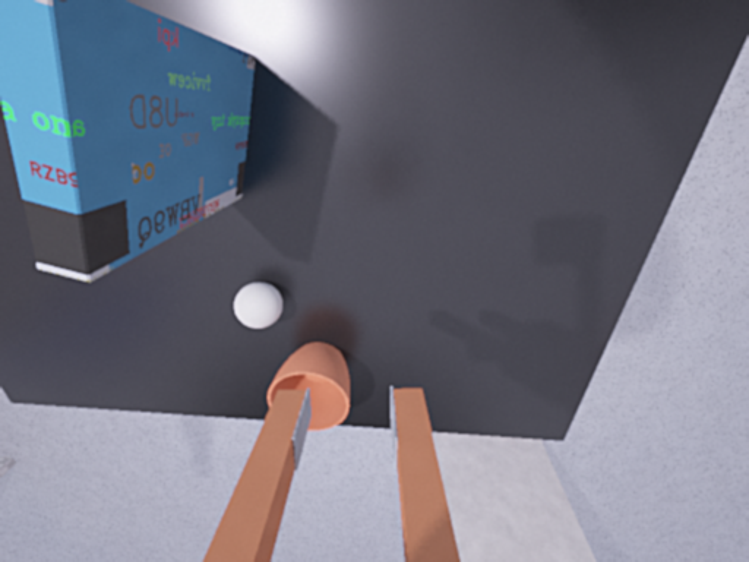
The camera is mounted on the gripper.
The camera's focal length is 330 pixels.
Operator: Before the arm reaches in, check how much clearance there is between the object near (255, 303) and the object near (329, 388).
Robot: Approximately 0.041 m.
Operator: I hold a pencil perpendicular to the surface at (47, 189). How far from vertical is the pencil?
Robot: Approximately 0 deg.
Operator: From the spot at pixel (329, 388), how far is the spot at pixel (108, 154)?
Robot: Approximately 0.299 m.
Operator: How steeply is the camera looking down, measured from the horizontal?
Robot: Approximately 63 deg.
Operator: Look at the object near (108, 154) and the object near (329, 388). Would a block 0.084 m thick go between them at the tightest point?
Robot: Yes.
